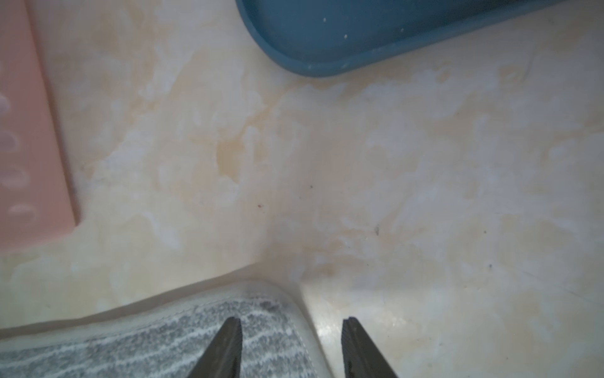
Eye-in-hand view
est. distance the point at (241, 251) to the striped cloth at (156, 346) ... 3.0 inches
distance from camera to the striped cloth at (156, 346) ... 4.8 inches
range to the point at (260, 338) ... 4.6 inches
the point at (198, 244) depth value ... 4.5 inches
the point at (198, 244) ↔ the point at (207, 302) distance ... 1.2 inches
range to the point at (347, 160) ... 4.1 inches
the point at (483, 143) depth value ... 3.9 inches
